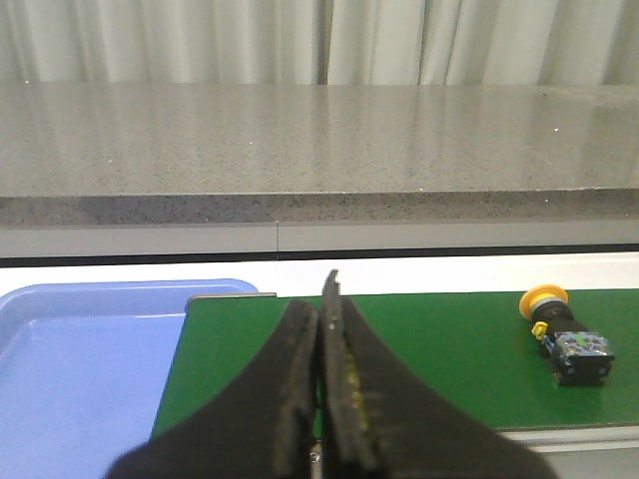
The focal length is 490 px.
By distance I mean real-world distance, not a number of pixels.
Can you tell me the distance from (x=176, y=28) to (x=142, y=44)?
0.083m

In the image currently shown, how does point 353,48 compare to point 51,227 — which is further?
point 353,48

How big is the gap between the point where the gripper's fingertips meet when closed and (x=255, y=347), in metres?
0.267

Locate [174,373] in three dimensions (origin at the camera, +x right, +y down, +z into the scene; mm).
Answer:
(-102, 108, 346)

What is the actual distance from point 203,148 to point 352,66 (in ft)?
1.793

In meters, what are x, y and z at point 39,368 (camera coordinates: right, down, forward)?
(-0.247, 0.131, 0.438)

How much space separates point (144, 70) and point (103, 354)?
31.94 inches

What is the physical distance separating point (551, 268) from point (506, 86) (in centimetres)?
68.5

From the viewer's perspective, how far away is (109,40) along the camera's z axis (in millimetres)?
1066

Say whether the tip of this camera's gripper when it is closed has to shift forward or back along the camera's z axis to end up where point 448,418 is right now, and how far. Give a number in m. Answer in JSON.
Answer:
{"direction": "back", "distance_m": 0.052}

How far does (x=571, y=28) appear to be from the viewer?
44.69 inches

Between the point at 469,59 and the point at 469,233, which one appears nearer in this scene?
the point at 469,233

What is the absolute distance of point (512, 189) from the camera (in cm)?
59.6

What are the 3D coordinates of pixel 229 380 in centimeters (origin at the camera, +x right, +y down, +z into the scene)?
(-6.3, 11.2, 34.2)

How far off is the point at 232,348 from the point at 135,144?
44.6cm

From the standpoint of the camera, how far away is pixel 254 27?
1075mm

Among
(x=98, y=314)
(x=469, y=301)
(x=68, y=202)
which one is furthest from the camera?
(x=68, y=202)

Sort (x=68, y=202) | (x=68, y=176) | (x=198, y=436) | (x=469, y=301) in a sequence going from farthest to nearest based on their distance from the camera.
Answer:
(x=68, y=176) > (x=68, y=202) > (x=469, y=301) > (x=198, y=436)

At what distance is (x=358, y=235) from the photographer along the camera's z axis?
0.601 m

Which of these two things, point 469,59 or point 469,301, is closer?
point 469,301

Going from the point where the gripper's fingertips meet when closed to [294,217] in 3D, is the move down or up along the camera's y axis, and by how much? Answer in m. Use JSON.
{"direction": "up", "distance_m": 0.036}

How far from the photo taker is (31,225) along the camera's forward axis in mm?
560

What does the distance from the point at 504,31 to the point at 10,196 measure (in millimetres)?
1037

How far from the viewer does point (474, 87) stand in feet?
3.751

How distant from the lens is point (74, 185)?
57.3 cm

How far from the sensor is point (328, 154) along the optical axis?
699mm

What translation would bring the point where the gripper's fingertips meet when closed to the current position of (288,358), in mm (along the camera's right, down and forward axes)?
(-5, -9, -33)
